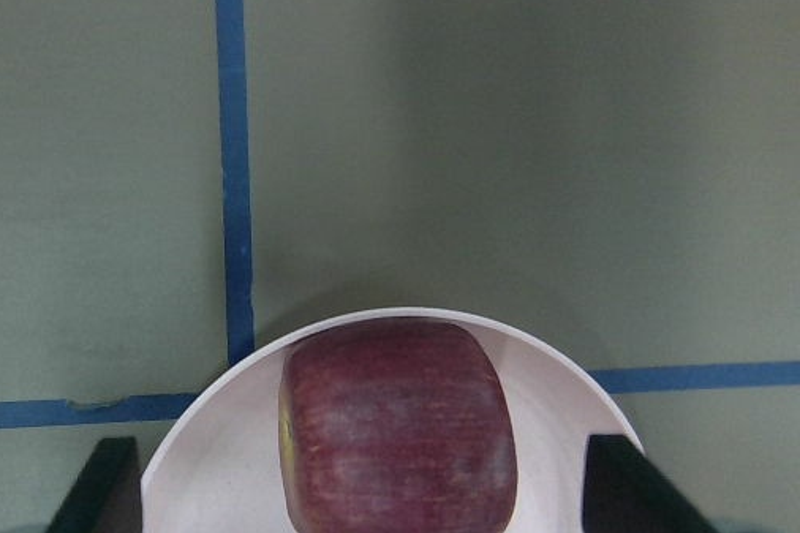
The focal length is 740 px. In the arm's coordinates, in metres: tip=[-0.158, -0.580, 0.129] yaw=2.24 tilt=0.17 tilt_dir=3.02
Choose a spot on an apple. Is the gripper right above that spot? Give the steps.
Apple: pixel (397, 446)
Going straight down, the gripper lands at: (331, 401)
Error right in the picture ≈ 0.017 m
Error up in the picture ≈ -0.011 m
Picture right, in the arm's axes = (cos(yaw), sin(yaw)) = (cos(2.24), sin(2.24)) = (-0.620, 0.784)
Picture up, in the arm's axes = (-sin(yaw), cos(yaw)) = (-0.784, -0.620)
Move = error right * picture right + error up * picture up = 0.017 * (-0.620, 0.784) + (-0.011) * (-0.784, -0.620) = (-0.002, 0.020) m
Target = tip + move = (-0.158, -0.580) + (-0.002, 0.020) = (-0.160, -0.560) m
Distance to move = sqrt((-0.002)^2 + 0.020^2) = 0.02010 m
Lined up (within 0.02 m)? 0.02010 >= 0.02, so no
